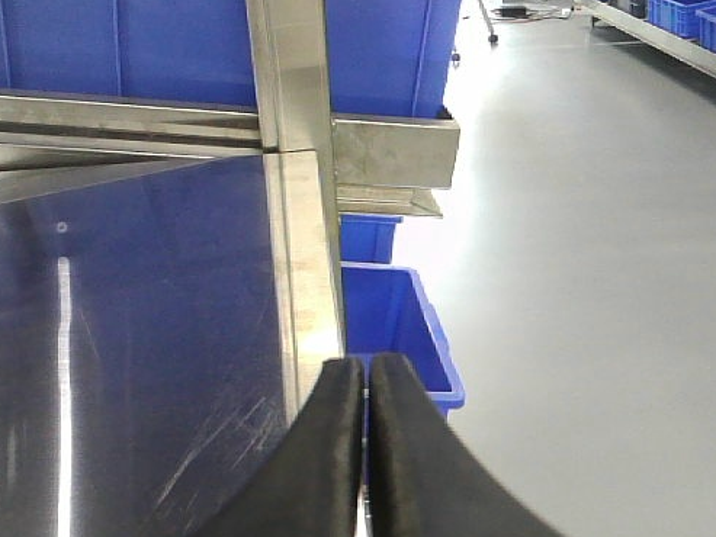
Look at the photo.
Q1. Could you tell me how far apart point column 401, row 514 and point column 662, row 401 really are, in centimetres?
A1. 157.0

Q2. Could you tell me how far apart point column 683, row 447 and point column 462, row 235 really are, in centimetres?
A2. 91.8

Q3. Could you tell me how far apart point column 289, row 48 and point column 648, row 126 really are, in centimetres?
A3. 258.3

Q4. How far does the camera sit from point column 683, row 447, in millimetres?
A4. 1387

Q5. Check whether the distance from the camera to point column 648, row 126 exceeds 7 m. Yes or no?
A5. No

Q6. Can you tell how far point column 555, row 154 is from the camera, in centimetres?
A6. 265.2

